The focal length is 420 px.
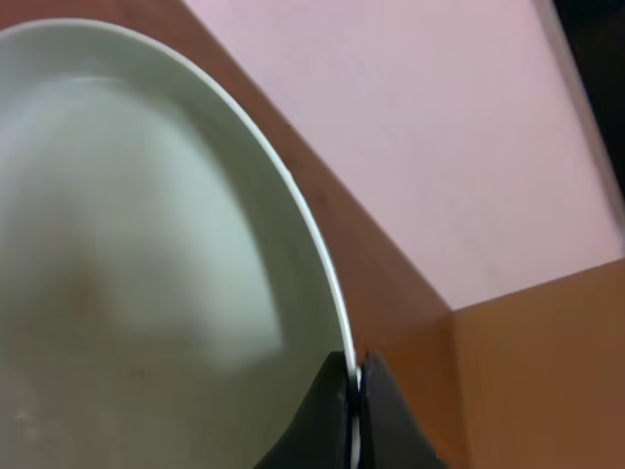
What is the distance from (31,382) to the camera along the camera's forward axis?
0.145 m

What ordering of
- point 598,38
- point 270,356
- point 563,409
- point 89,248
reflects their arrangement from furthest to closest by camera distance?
point 563,409
point 598,38
point 89,248
point 270,356

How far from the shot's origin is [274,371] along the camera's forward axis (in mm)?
120

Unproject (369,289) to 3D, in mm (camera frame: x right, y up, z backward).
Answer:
(91, -88, -667)

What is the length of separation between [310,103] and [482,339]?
56.5 centimetres

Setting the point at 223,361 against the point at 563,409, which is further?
the point at 563,409

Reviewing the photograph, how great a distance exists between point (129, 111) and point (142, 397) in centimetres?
8.8

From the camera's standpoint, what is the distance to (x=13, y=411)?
0.145 meters

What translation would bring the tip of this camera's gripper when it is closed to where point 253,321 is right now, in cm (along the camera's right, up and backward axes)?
(-2.5, 1.0, -2.7)

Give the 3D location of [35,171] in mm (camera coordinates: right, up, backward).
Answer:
(-89, 20, -143)

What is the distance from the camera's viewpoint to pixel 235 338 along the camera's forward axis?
12.4cm

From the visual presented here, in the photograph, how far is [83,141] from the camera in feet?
0.448

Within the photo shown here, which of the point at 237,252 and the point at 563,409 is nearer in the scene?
the point at 237,252

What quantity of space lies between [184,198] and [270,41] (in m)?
0.498

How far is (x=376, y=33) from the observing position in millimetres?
539

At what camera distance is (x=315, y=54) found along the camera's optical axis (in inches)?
22.34

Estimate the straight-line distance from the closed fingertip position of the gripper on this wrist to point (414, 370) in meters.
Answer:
0.638

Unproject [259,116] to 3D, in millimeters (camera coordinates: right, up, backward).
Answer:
(-73, 166, -601)

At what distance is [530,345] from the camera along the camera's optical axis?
0.746 metres

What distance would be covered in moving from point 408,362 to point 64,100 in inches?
25.13

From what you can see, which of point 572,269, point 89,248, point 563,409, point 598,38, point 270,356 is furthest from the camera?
point 572,269

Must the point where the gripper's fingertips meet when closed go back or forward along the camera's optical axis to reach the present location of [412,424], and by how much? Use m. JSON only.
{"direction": "back", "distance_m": 0.032}

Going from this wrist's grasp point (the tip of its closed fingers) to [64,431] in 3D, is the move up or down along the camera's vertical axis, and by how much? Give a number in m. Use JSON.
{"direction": "down", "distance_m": 0.028}

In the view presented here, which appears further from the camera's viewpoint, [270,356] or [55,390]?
[55,390]

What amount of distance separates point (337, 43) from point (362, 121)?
0.122 m

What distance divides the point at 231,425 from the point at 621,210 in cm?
79.2

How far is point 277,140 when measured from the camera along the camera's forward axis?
2.025ft
